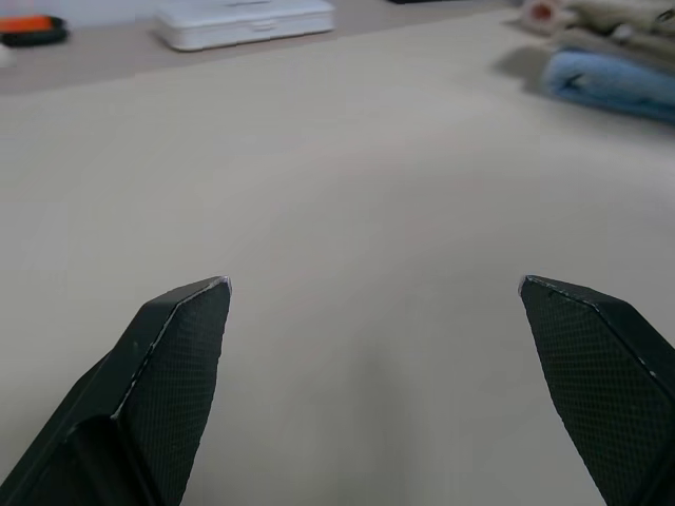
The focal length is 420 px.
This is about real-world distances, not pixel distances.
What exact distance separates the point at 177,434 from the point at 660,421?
0.073 meters

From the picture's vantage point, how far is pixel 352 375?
0.144 m

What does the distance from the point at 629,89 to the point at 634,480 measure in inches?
14.20

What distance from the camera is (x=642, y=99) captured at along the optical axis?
0.328 m

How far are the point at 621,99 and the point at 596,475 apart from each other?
14.25 inches

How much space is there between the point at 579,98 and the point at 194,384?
1.281 feet

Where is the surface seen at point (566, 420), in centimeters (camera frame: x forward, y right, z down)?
(8.2, 4.6, 3.3)

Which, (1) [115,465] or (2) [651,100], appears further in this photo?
(2) [651,100]

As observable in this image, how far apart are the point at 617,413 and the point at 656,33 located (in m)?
0.373

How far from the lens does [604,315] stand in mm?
72

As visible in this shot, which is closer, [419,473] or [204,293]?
[204,293]

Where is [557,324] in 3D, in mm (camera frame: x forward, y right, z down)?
(87, 46, 14)

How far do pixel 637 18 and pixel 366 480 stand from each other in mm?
385

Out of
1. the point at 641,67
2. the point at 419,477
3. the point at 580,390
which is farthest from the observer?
the point at 641,67

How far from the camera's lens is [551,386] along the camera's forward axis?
0.089 m

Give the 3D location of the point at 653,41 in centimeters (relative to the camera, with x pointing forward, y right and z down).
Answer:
(30.9, 23.7, -16.1)

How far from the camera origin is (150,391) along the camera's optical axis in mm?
62

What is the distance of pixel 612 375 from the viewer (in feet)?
0.225

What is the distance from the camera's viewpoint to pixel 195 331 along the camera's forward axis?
3.11 inches

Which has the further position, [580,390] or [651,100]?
[651,100]

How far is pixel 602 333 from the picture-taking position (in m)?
0.071

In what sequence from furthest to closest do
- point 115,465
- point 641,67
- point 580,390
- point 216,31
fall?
point 216,31 → point 641,67 → point 580,390 → point 115,465

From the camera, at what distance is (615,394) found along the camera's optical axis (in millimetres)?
68
